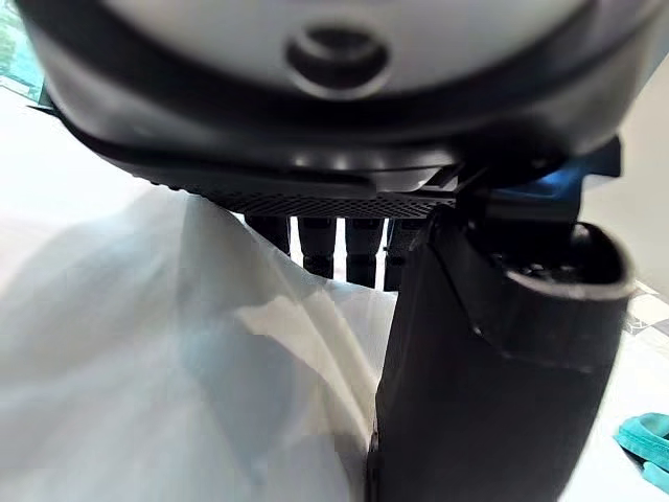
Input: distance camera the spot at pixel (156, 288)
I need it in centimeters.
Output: The depth of the spot at pixel (156, 288) is 11.9 centimeters.
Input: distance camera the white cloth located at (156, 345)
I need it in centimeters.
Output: The depth of the white cloth located at (156, 345) is 10.1 centimeters.
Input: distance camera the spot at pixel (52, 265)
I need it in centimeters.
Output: The depth of the spot at pixel (52, 265) is 11.1 centimeters.
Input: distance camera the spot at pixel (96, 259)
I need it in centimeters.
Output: The depth of the spot at pixel (96, 259) is 11.8 centimeters.
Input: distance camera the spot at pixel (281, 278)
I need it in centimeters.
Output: The depth of the spot at pixel (281, 278) is 12.8 centimeters.
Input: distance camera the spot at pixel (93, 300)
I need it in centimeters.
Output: The depth of the spot at pixel (93, 300) is 10.5 centimeters.
